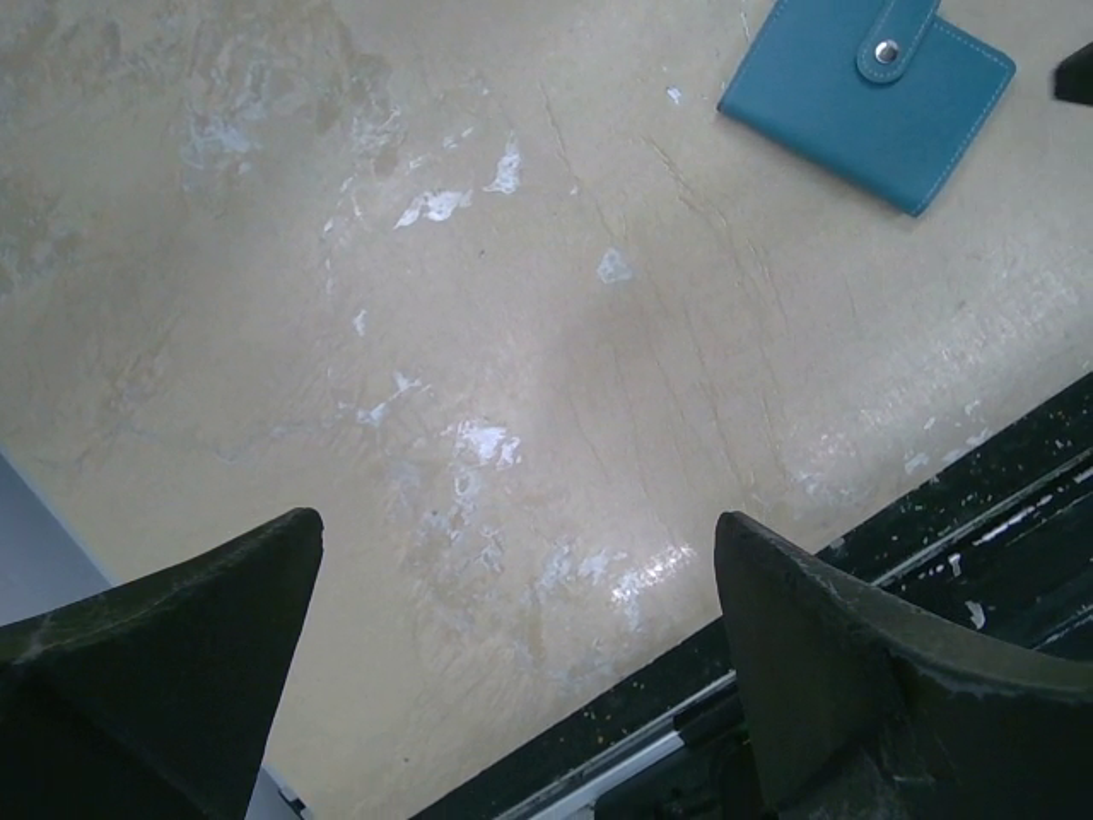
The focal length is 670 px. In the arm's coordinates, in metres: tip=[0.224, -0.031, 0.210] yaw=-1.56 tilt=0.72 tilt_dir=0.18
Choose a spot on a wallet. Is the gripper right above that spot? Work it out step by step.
Wallet: pixel (875, 89)
Where the gripper would land: (588, 417)
Error right in the image ~ 0.126 m
Error up in the image ~ 0.150 m
Image right, in the arm's axes = (cos(yaw), sin(yaw)) = (cos(-1.56), sin(-1.56)) = (0.011, -1.000)
Image up, in the arm's axes = (-sin(yaw), cos(yaw)) = (1.000, 0.011)
Move = error right * image right + error up * image up = 0.126 * (0.011, -1.000) + 0.150 * (1.000, 0.011) = (0.151, -0.124) m
Target = tip + move = (0.224, -0.031) + (0.151, -0.124) = (0.375, -0.155) m
Distance to move = sqrt(0.151**2 + (-0.124)**2) = 0.195 m
Lined up (within 0.02 m)? 0.195 >= 0.02, so no
